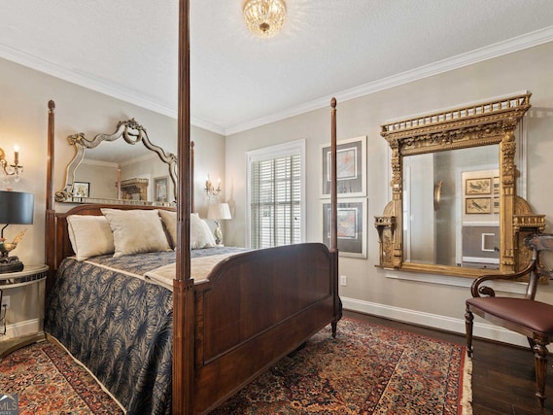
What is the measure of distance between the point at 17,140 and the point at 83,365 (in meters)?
2.08

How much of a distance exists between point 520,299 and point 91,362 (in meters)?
3.16

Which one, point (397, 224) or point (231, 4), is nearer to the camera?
point (231, 4)

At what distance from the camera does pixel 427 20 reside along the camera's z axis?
7.14 feet

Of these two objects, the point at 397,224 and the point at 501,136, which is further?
the point at 397,224

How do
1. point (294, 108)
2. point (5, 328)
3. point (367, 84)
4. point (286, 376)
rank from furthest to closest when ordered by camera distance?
point (294, 108) → point (367, 84) → point (5, 328) → point (286, 376)

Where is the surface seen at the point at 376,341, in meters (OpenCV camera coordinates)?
(0.89, 1.20, 2.45)

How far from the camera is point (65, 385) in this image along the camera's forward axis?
1735mm

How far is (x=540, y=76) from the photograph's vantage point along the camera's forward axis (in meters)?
2.36

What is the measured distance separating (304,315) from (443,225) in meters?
1.74

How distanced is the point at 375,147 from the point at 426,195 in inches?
30.0

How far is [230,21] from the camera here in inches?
83.8

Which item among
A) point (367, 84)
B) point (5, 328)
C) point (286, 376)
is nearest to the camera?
point (286, 376)

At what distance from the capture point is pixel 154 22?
83.4 inches

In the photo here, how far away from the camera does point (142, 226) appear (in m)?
2.65

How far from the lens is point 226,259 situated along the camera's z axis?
4.77ft

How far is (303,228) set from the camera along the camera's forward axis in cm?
373

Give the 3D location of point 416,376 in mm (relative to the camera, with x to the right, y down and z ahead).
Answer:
(966, 1173, 1909)

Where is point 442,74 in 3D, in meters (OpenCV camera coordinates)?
(1.68, -1.35, 2.80)

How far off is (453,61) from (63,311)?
4.24 m

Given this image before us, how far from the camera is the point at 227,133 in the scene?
4586 mm

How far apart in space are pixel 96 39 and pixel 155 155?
1.43 metres

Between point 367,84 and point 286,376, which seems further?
point 367,84
